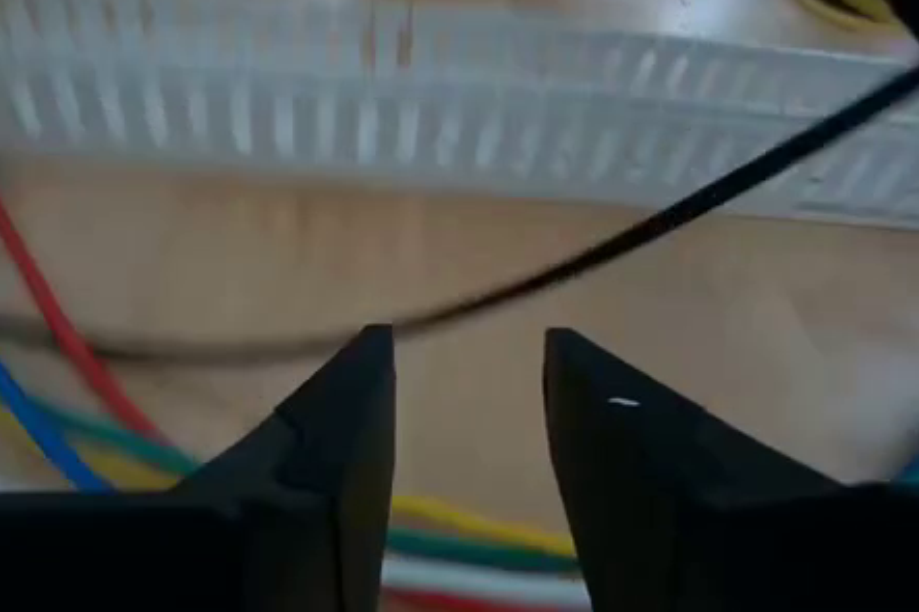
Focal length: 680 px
What is the fingertip distance to the white perforated duct at pixel <453, 94>, in inches? Leave out the unit.
=> 5.2
